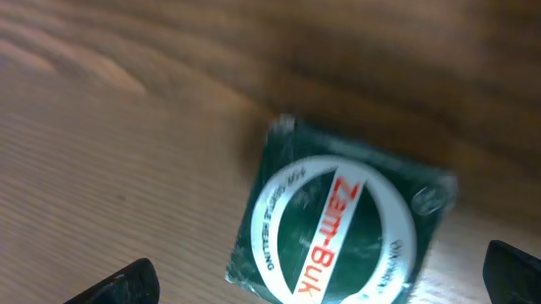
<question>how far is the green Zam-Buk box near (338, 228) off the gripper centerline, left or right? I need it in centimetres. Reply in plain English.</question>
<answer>About 0.9 cm to the right, I think.</answer>
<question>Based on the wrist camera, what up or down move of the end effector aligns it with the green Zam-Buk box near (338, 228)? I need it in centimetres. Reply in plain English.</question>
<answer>Moving 0.8 cm up aligns it.</answer>
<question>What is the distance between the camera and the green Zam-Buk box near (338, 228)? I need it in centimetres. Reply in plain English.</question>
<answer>Around 10.4 cm.</answer>
